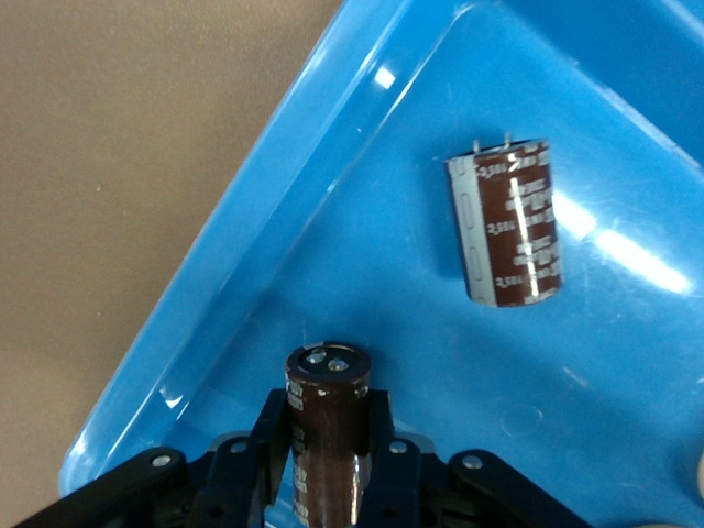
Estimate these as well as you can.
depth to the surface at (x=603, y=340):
0.159 meters
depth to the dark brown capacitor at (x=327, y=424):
0.137 meters
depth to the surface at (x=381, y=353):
0.164 meters
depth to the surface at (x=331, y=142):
0.126 meters
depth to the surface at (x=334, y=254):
0.153 meters
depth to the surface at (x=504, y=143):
0.140 meters
